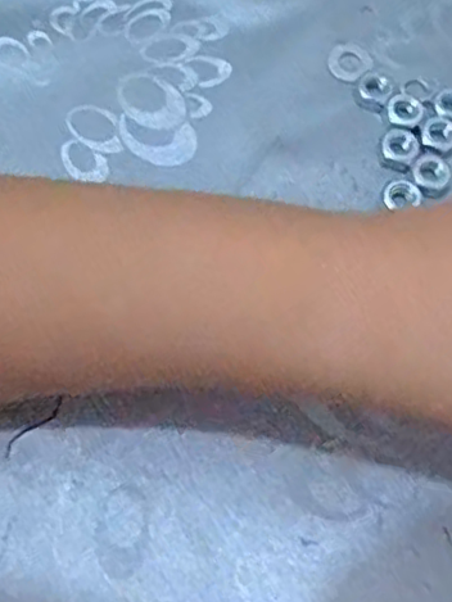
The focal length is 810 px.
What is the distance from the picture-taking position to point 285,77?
0.906 feet

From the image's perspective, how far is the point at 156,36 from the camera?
0.279 meters

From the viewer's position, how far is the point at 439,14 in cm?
29.6

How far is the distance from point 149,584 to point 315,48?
185 millimetres

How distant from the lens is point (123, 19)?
28.0cm

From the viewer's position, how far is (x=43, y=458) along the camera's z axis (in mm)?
225

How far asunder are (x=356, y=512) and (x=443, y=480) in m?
0.028

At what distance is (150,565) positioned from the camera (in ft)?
0.719

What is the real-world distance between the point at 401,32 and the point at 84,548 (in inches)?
8.11

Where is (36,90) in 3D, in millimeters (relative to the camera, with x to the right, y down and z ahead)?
(-64, -71, 266)

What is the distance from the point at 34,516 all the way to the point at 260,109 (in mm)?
147

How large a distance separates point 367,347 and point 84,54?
170mm

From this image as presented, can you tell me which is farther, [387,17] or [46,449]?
[387,17]

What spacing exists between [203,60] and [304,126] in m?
0.043

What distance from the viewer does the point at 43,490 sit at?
0.222 metres

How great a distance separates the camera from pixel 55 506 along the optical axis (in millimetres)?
221

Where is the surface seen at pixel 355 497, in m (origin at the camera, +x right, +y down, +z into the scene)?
(0.036, 0.055, 0.232)

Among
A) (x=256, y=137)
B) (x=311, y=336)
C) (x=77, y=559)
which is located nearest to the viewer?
(x=311, y=336)

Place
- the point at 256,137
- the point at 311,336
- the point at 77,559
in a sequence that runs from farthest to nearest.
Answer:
the point at 256,137, the point at 77,559, the point at 311,336

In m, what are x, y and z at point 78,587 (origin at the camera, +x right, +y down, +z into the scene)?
(-0.038, 0.074, 0.215)

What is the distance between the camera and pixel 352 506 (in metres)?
0.231

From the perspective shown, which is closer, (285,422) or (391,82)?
(285,422)

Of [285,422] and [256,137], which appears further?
[256,137]
